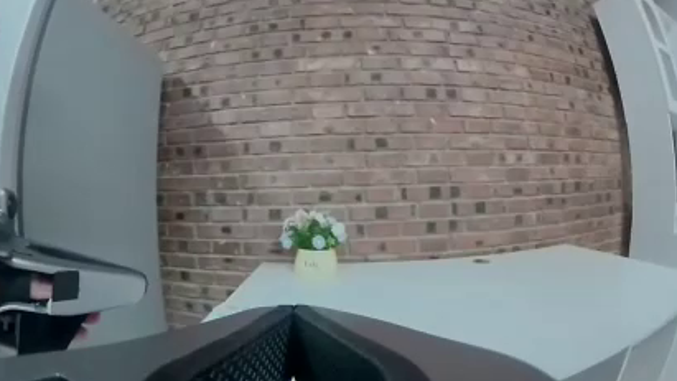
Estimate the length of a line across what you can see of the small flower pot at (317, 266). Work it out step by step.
Physical size ~ 11.8 cm
Opposite edges: (295, 265), (336, 265)
Size in pixels = 336 - 295 = 41 px
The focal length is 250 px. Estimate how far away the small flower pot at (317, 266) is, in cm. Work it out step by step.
Depth = focal length * physical size / size in pixels = 250 * 11.8 / 41 = 72.0 cm
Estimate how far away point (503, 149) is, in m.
0.770
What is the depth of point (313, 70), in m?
0.831
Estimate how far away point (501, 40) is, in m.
0.775
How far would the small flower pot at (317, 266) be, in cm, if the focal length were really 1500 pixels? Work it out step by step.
Depth = focal length * physical size / size in pixels = 1500 * 11.8 / 41 = 431.7 cm
